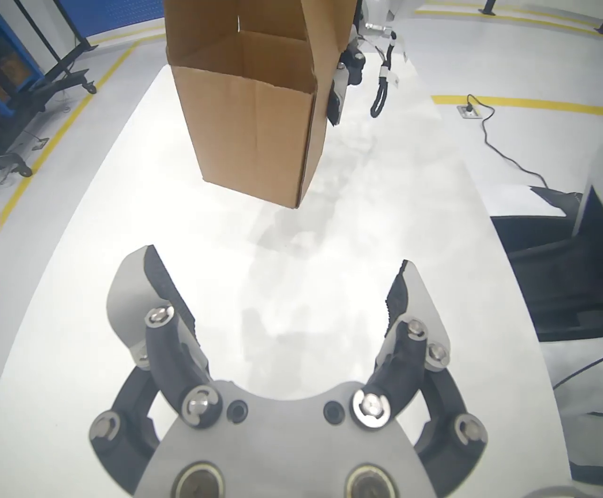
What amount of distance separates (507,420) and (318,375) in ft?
0.583

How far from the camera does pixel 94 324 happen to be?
0.245m

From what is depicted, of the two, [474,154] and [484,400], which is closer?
[484,400]

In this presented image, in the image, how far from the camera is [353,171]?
338 millimetres

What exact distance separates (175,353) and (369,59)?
2.257 ft

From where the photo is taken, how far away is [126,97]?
1.706 metres

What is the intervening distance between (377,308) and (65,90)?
10.602 ft

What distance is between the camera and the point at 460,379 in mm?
204

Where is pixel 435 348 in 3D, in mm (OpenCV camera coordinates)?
(53, 35, 80)

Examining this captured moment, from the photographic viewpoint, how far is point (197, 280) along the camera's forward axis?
0.266 metres

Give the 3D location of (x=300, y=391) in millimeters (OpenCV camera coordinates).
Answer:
(12, 128, 207)

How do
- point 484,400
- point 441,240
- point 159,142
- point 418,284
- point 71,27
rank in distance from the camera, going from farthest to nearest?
point 71,27 → point 159,142 → point 441,240 → point 484,400 → point 418,284

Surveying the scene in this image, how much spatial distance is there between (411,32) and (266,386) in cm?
290.9

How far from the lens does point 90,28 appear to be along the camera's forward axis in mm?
2240

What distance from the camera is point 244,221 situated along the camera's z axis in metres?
0.304

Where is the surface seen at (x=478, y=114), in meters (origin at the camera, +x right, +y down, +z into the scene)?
(1.161, -0.845, 1.287)

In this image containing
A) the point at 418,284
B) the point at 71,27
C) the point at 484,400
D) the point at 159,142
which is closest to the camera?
the point at 418,284

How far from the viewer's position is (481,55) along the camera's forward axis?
5.324 feet

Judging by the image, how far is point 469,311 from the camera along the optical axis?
0.234m

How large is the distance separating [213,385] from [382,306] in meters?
0.218

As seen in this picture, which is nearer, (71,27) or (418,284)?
(418,284)

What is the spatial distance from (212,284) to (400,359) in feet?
0.749

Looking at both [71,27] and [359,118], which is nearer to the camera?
[359,118]
